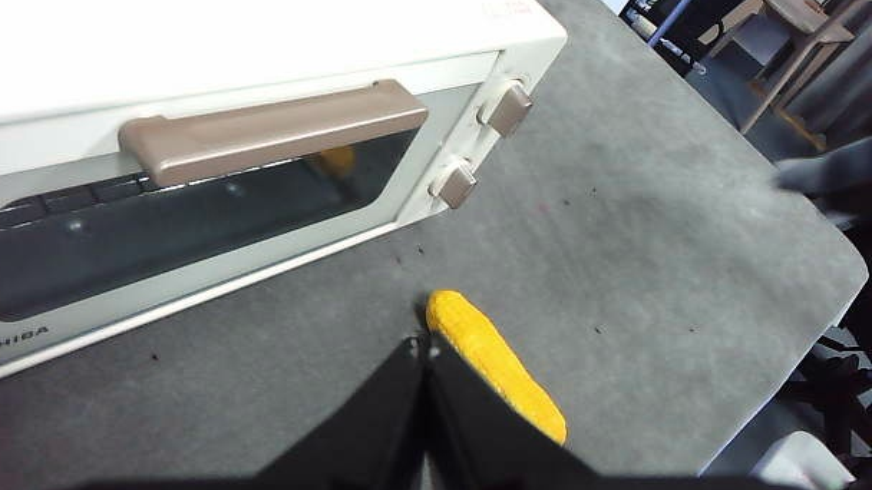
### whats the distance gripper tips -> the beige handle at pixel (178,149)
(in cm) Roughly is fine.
15 cm

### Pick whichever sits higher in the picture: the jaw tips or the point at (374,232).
the point at (374,232)

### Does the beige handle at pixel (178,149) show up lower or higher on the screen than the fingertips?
higher

